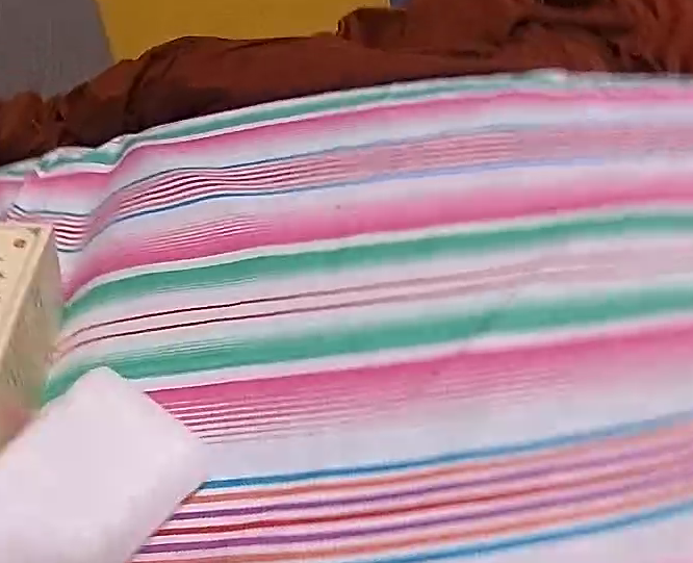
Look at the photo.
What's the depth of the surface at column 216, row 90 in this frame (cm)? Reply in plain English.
Relative to the camera, the surface at column 216, row 90 sits at a depth of 36.9 centimetres.
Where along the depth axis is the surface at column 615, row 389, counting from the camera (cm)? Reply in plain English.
The camera sees the surface at column 615, row 389 at a depth of 19.8 centimetres.
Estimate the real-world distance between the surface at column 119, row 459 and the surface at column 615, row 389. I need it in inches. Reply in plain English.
In the real scene, the surface at column 119, row 459 and the surface at column 615, row 389 are separated by 6.3 inches, point to point.
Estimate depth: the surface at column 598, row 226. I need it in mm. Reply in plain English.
The depth of the surface at column 598, row 226 is 259 millimetres.
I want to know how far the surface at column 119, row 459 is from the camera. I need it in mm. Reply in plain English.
The camera sees the surface at column 119, row 459 at a depth of 172 millimetres.
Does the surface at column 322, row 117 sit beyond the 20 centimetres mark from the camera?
yes
